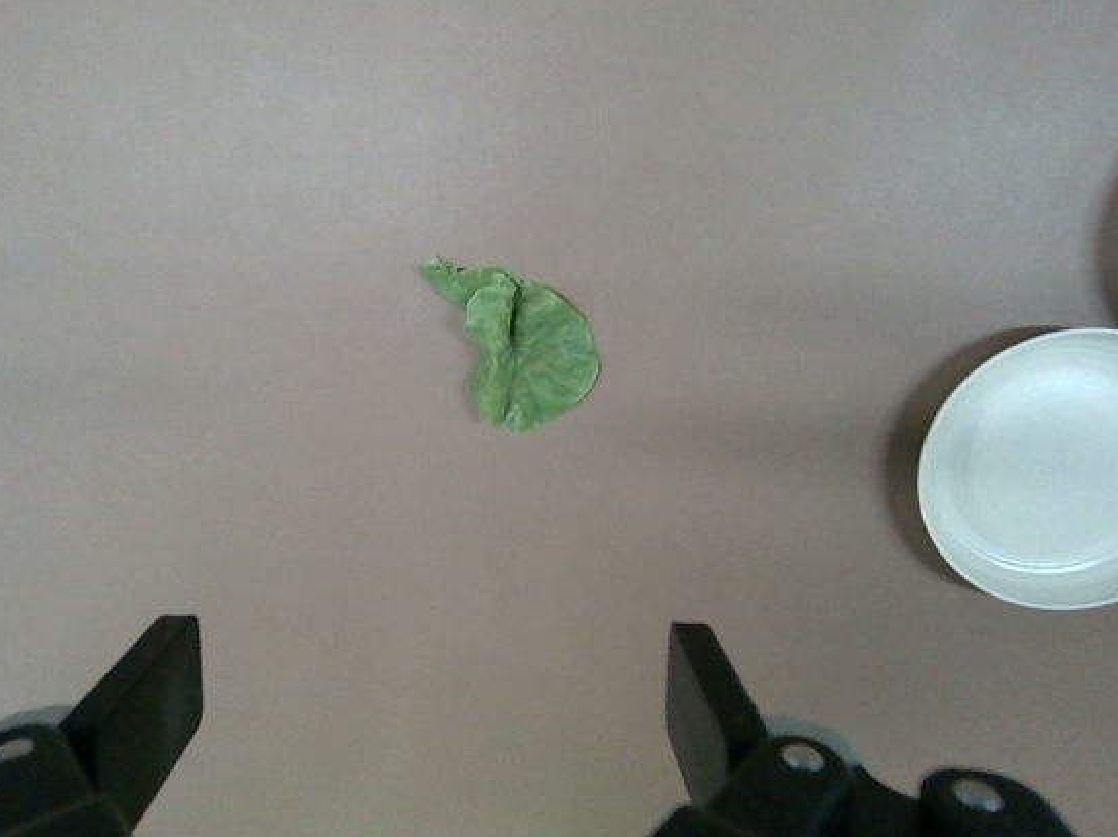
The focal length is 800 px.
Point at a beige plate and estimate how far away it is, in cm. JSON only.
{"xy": [1037, 467], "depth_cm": 54.7}
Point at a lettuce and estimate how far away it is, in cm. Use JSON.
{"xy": [527, 350], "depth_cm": 57.4}
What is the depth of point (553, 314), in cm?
56.3
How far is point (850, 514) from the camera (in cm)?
57.7
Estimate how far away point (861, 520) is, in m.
0.58
